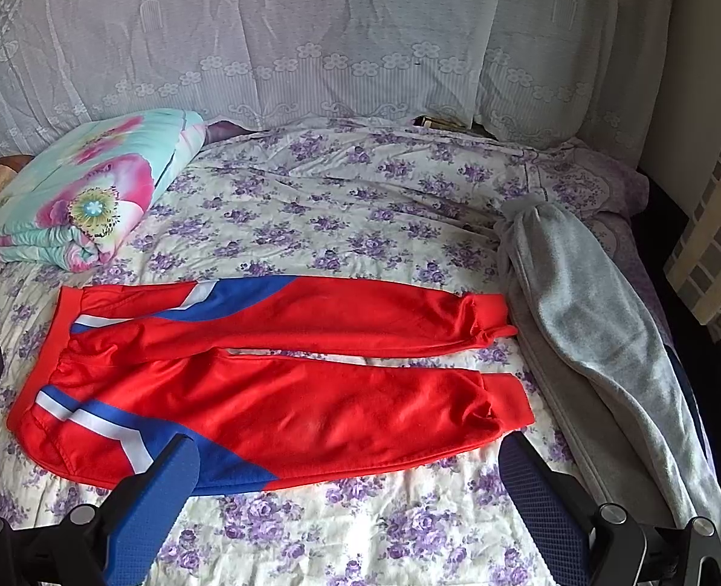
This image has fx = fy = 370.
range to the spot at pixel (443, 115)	67.9 centimetres
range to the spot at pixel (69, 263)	46.9 centimetres
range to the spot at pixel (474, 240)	62.4 centimetres
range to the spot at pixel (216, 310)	46.7 centimetres
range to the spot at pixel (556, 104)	61.6 centimetres
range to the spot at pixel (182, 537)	26.5 centimetres
